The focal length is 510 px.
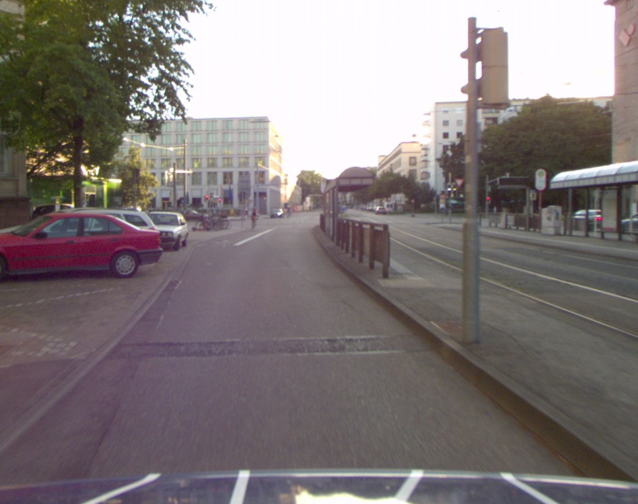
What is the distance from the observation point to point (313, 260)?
16254mm

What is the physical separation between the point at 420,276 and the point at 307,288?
2.70 metres

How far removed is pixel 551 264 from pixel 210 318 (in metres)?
11.8

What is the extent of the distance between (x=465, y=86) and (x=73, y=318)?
20.4 ft

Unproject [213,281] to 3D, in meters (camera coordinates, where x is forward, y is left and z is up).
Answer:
(11.47, 2.52, -0.65)

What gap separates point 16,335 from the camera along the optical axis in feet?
20.6

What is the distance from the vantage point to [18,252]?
9.14 meters

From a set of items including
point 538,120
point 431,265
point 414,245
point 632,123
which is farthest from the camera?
point 538,120

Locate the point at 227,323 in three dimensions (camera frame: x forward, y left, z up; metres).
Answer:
(7.39, 1.40, -1.03)

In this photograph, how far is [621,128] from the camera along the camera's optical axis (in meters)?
49.3

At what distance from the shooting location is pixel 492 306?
8261mm

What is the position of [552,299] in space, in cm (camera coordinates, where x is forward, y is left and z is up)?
(989, -400, -80)

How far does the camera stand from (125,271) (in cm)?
1062

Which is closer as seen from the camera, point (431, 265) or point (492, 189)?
point (431, 265)

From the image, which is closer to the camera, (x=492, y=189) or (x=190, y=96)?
(x=190, y=96)

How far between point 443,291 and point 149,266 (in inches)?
242

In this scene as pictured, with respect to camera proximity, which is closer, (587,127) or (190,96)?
(190,96)

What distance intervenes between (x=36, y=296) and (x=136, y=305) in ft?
6.92

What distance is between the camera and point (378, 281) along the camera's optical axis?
10.8 meters

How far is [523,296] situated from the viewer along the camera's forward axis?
10.2 metres

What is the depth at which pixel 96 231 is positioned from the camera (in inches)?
404

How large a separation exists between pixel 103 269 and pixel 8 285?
189 centimetres

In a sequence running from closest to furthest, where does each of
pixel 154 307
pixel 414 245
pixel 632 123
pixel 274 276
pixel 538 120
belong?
pixel 154 307 < pixel 274 276 < pixel 414 245 < pixel 632 123 < pixel 538 120
